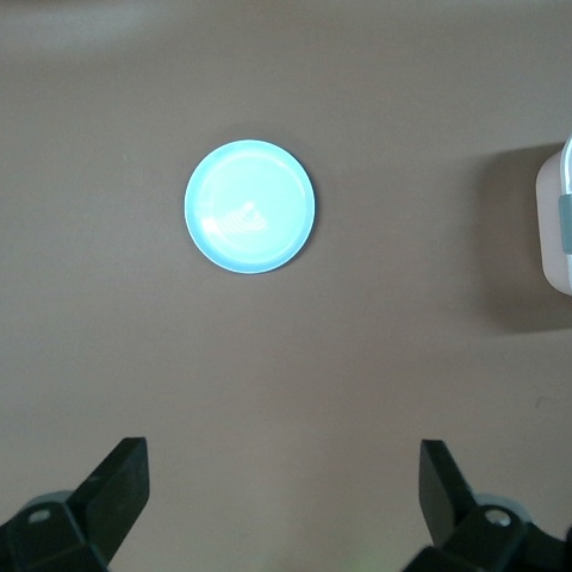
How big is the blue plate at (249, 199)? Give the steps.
Physical size ≈ 18.5 cm
Opposite edges: (249, 141), (249, 273)
Size in pixels = 273 − 141 = 132 px
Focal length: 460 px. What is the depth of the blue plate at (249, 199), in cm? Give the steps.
Distance from the camera = focal length × physical size ÷ size in pixels = 460 × 18.5 ÷ 132 = 64.5 cm
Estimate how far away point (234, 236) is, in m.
0.666
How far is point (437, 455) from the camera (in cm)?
13.5
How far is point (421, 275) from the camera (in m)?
0.664
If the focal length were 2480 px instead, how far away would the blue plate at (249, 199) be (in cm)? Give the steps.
Distance from the camera = focal length × physical size ÷ size in pixels = 2480 × 18.5 ÷ 132 = 347.6 cm
